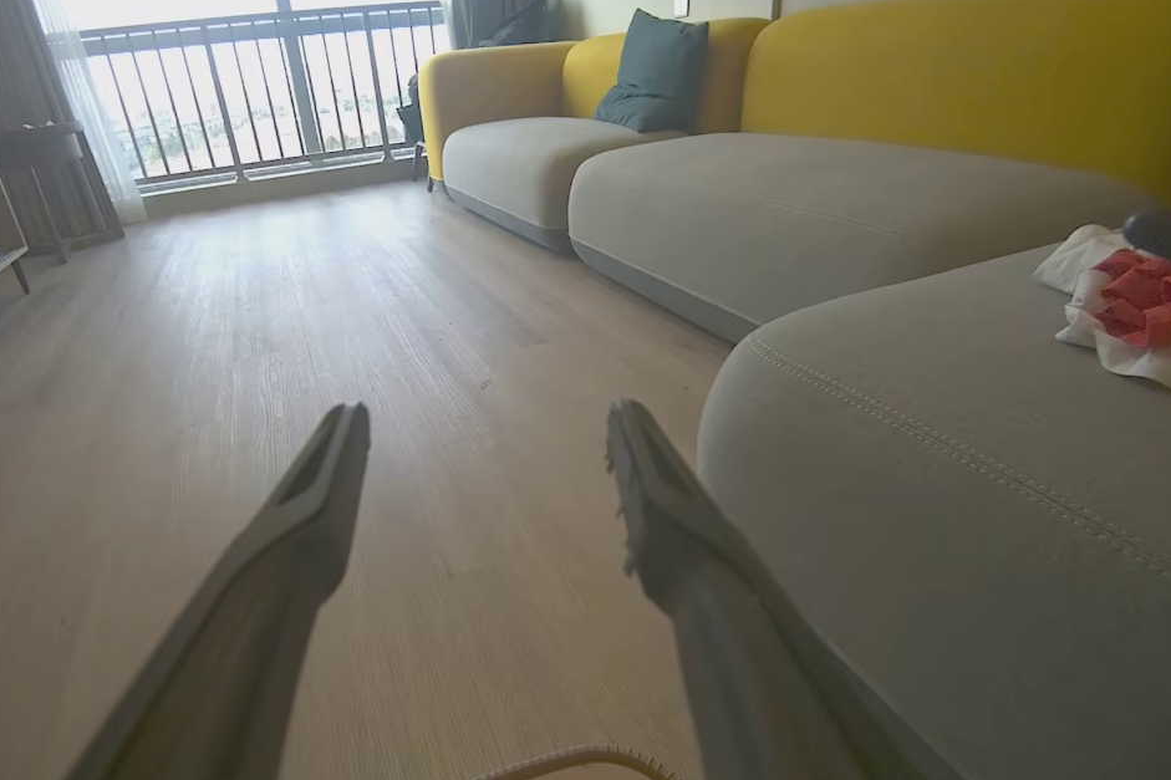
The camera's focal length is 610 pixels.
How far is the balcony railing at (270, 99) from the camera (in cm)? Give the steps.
Physical span ≈ 74.9 cm
Edges: (262, 13), (277, 169)
Span in pixels = √((277 − 262)² + (169 − 13)²) = 157 px
Depth = focal length × physical span / span in pixels = 610 × 74.9 / 157 = 291.0 cm
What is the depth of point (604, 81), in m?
2.244
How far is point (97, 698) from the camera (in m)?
0.654
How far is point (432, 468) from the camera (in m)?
0.991
